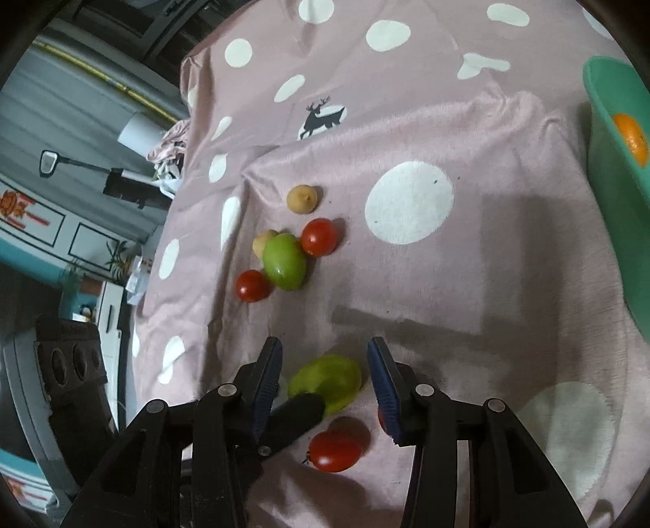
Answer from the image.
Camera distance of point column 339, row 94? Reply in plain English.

It's about 25.5 cm away.

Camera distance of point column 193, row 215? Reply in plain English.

It's about 34.4 cm away.

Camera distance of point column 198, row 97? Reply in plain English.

It's about 39.9 cm away.

